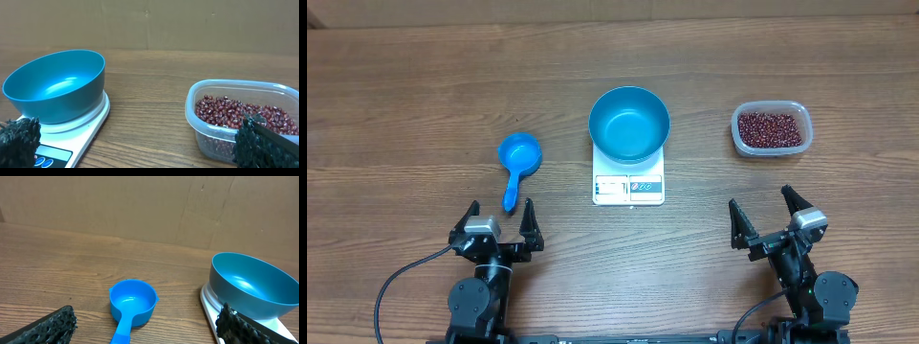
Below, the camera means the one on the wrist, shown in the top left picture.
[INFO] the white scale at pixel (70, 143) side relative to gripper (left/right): Left
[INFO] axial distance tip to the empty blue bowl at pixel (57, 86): 10.9 in
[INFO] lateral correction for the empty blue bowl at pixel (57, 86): Left by 6.8 in
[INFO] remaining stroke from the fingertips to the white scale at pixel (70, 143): 5.9 in
